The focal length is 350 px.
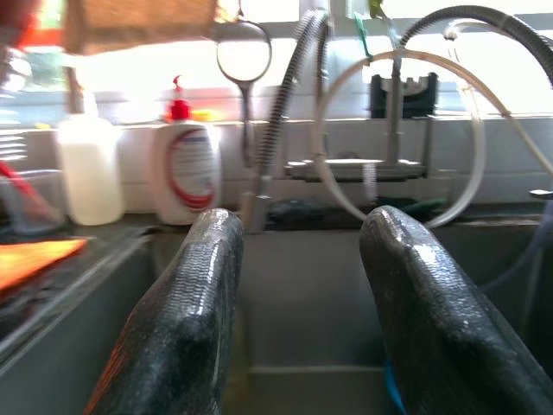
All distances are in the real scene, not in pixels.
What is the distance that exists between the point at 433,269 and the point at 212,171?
40.6 cm

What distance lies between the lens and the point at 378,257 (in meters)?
0.087

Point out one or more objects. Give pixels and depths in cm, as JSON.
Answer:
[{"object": "translucent plastic bottle", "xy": [90, 169], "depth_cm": 44.7}]

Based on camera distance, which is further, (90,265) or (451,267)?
(90,265)

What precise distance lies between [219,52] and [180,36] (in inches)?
2.17

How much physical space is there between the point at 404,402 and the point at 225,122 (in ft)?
1.496

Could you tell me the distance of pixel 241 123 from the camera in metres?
0.479

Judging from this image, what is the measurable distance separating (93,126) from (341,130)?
12.92 inches

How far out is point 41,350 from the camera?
0.796 feet

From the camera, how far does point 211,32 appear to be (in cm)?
44.5

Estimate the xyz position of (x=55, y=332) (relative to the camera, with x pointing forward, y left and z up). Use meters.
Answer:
(0.257, 0.168, -0.094)

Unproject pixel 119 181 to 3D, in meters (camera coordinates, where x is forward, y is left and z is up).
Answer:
(0.484, 0.225, 0.037)

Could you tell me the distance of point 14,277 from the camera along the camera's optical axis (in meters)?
0.301

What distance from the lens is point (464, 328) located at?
0.055m

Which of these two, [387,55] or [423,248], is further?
[387,55]

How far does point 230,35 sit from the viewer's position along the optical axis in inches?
17.56

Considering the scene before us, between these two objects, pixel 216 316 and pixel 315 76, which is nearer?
pixel 216 316

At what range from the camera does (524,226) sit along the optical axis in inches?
16.85
